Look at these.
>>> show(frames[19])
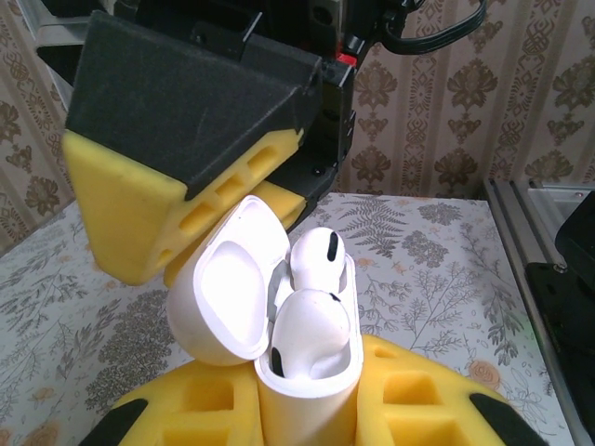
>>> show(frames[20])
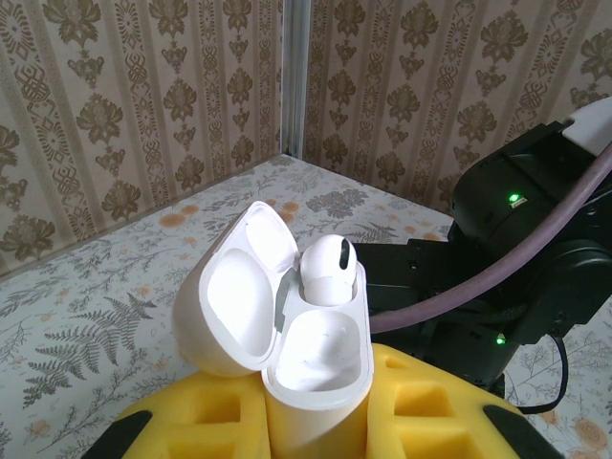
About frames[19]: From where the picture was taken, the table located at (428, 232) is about 50.8 centimetres away.
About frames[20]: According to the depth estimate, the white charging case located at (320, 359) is 7.5 centimetres from the camera.
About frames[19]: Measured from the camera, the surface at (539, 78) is 50.2 centimetres away.
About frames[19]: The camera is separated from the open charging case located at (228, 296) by 7.0 centimetres.
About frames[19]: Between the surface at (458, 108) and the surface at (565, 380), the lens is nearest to the surface at (565, 380).
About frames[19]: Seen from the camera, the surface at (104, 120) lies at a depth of 8.4 centimetres.
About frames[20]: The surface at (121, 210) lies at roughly 62.7 centimetres from the camera.
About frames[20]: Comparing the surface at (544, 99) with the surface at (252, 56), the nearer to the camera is the surface at (544, 99).
